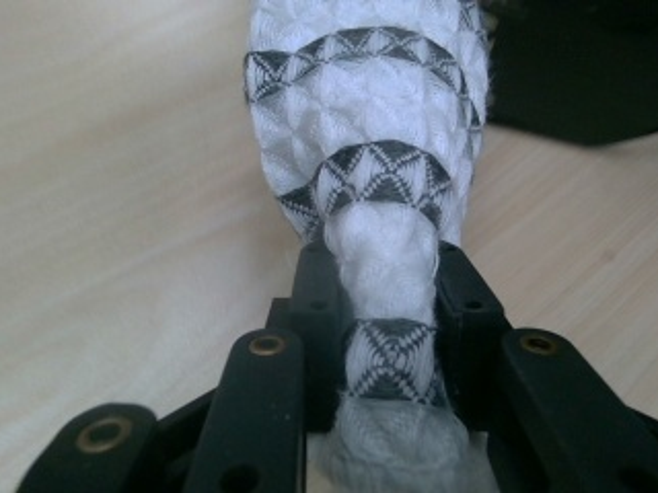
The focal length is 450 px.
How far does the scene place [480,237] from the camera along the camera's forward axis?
19.6 cm

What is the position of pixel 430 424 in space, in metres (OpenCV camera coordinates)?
(0.018, 0.031, 0.076)

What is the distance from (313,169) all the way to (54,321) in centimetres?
12.0

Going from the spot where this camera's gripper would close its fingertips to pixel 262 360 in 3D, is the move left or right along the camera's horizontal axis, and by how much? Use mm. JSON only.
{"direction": "left", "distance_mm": 21}

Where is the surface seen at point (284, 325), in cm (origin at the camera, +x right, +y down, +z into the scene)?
(-0.8, 1.4, 8.2)

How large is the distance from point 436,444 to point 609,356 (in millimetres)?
149

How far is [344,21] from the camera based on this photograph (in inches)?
3.68

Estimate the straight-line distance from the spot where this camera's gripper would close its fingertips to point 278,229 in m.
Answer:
0.08

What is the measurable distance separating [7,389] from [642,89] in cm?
27.9

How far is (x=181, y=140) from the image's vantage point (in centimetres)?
19.2

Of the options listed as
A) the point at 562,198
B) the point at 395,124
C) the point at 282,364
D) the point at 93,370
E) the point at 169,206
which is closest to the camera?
the point at 282,364

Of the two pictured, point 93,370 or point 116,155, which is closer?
point 93,370

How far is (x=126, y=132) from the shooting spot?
0.19m

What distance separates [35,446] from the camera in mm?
146

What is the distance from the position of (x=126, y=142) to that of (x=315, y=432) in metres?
0.15

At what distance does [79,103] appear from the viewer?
191mm

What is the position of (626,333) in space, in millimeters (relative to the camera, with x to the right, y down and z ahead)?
(128, 38, 189)

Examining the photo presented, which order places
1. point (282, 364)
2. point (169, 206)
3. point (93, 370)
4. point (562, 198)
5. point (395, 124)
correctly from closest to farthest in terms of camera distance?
1. point (282, 364)
2. point (395, 124)
3. point (93, 370)
4. point (169, 206)
5. point (562, 198)

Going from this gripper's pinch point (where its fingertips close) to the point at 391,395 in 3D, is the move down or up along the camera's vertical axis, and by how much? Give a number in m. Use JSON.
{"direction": "down", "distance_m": 0.019}

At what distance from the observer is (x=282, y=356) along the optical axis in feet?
0.23

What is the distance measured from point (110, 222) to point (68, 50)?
8.8 cm

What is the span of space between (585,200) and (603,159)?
0.03 meters

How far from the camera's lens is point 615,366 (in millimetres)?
184

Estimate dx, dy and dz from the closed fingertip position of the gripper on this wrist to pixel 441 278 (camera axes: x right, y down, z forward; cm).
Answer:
(1.1, -0.1, -2.7)

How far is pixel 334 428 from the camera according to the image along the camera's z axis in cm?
7.9

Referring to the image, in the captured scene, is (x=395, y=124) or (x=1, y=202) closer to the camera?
(x=395, y=124)
